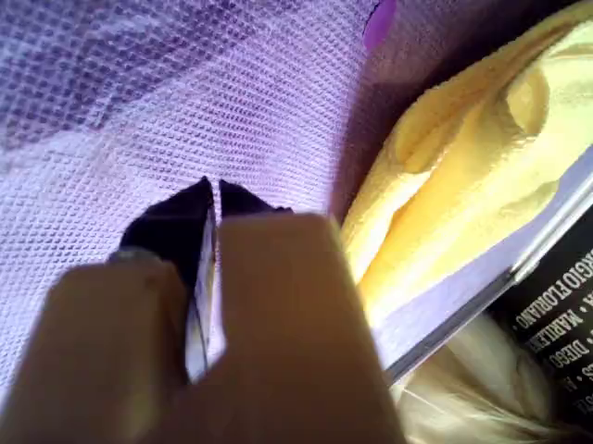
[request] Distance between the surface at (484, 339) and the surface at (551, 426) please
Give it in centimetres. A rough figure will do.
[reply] It's about 18 centimetres.
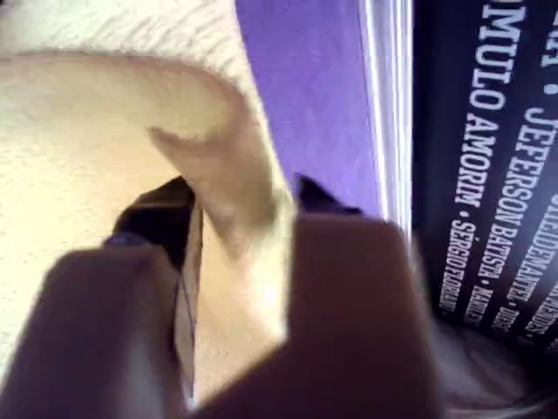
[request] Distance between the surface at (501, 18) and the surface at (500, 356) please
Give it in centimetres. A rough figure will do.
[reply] It's about 63 centimetres.
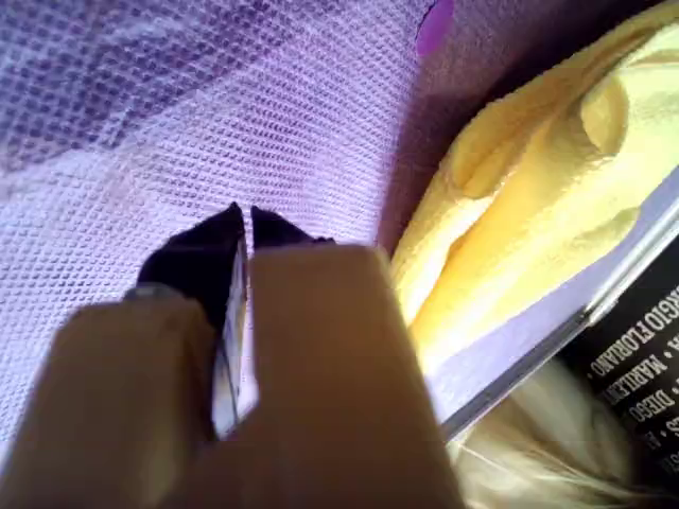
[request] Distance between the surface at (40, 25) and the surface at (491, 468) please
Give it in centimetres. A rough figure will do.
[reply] It's about 100 centimetres.
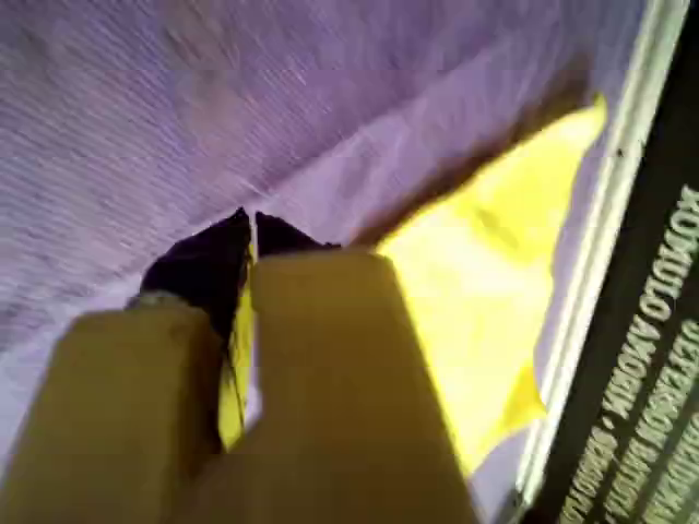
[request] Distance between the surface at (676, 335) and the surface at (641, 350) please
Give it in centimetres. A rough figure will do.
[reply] It's about 4 centimetres.
